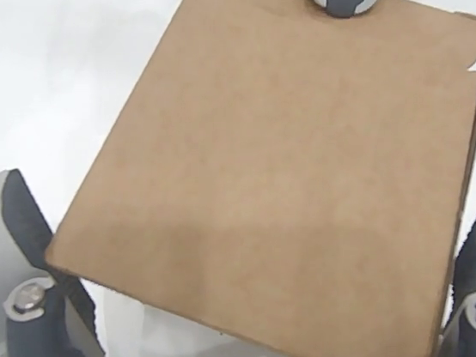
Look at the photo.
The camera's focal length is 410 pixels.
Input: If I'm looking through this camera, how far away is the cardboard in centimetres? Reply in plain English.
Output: The range from the camera to the cardboard is 9.3 centimeters.
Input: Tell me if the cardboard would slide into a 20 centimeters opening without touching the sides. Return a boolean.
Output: True
